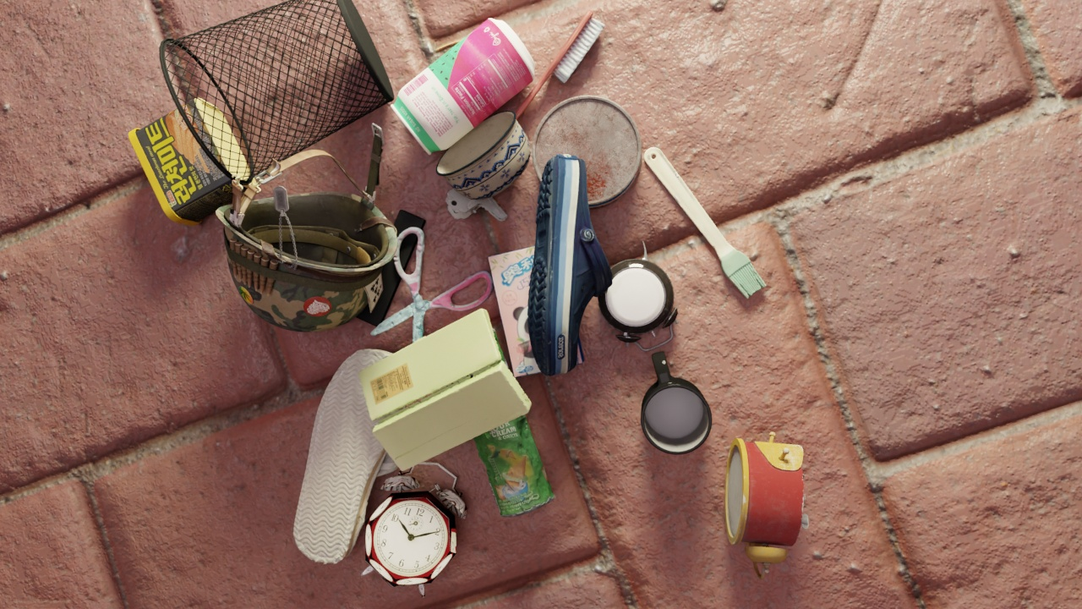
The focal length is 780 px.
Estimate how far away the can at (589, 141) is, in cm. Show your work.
Endpoints: (589, 95), (590, 207)
Real span ≈ 13.5 cm
Span in the image = √((590 - 589)² + (207 - 95)²) = 112 px
Distance = focal length × real span / span in the image = 780 × 13.5 / 112 = 94.0 cm
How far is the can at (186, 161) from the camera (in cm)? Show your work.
Endpoints: (168, 113), (215, 209)
Real span ≈ 13.7 cm
Span in the image = √((215 - 168)² + (209 - 113)²) = 107 px
Distance = focal length × real span / span in the image = 780 × 13.7 / 107 = 99.9 cm
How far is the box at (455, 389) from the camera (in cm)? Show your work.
Endpoints: (373, 433), (509, 368)
Real span ≈ 17.4 cm
Span in the image = √((509 - 373)² + (433 - 368)²) = 151 px
Distance = focal length × real span / span in the image = 780 × 17.4 / 151 = 89.9 cm
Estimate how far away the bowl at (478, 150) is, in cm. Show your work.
Endpoints: (451, 187), (523, 130)
Real span ≈ 11.0 cm
Span in the image = √((523 - 451)² + (187 - 130)²) = 92 px
Distance = focal length × real span / span in the image = 780 × 11.0 / 92 = 93.3 cm
